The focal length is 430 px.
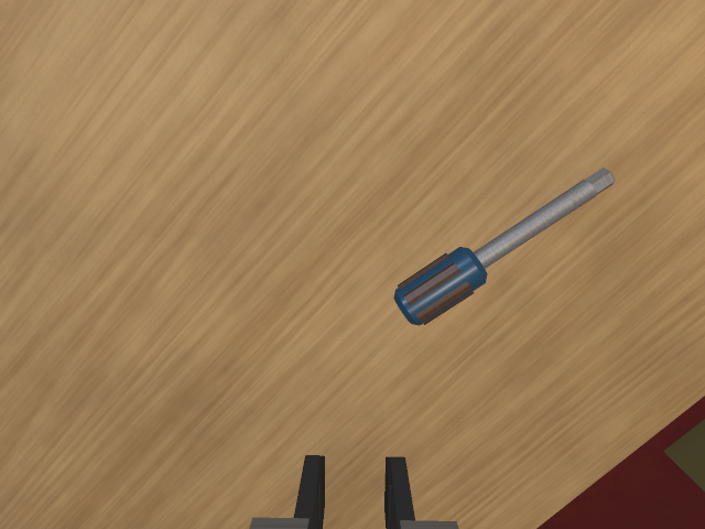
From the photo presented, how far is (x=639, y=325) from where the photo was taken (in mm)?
230

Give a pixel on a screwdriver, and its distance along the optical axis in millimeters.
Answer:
(469,267), 198 millimeters

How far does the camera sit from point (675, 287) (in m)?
0.225

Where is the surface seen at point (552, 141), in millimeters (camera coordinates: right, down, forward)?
(95, -59, 206)

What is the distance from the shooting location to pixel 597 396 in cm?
24.0

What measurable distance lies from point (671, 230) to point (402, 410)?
0.167 metres

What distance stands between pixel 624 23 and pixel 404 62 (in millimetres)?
99

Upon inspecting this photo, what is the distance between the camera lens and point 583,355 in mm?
234

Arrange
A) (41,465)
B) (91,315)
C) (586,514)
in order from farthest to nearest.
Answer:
(586,514)
(41,465)
(91,315)

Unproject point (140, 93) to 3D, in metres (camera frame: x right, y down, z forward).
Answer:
(-0.097, -0.079, 0.198)

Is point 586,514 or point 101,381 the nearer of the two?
point 101,381

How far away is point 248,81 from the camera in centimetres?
19.8

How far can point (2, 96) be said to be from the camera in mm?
198

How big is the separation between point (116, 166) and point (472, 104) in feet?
0.561

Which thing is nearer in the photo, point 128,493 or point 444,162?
point 444,162

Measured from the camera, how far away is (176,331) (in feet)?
0.746

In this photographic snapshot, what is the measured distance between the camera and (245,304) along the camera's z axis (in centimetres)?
22.4

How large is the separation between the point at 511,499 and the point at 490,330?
0.111 metres
